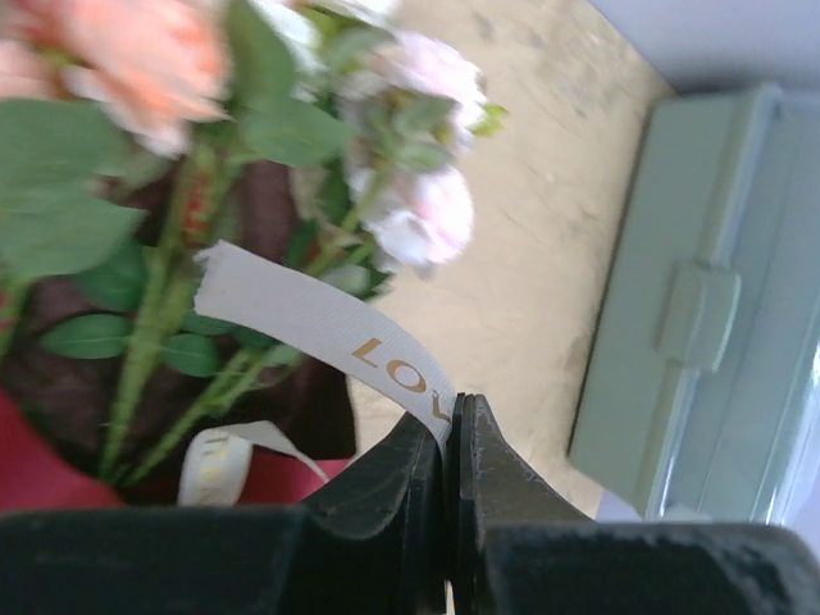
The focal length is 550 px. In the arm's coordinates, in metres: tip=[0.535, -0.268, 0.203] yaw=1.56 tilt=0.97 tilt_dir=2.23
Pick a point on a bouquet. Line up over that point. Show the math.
Bouquet: at (162, 127)
Spot straight below the gripper: (197, 290)
Offset right in the picture ~ -0.025 m
Offset up in the picture ~ 0.070 m
Picture right, in the arm's axes = (cos(yaw), sin(yaw)) = (cos(1.56), sin(1.56)) = (0.011, 1.000)
Picture up, in the arm's axes = (-sin(yaw), cos(yaw)) = (-1.000, 0.011)
Move = offset right * picture right + offset up * picture up = -0.025 * (0.011, 1.000) + 0.070 * (-1.000, 0.011) = (-0.070, -0.024) m
Goal = tip + move = (0.535, -0.268) + (-0.070, -0.024) = (0.465, -0.292) m
Distance to move = sqrt((-0.070)**2 + (-0.024)**2) = 0.074 m
Already lined up (within 0.02 m)? 0.074 >= 0.02, so no
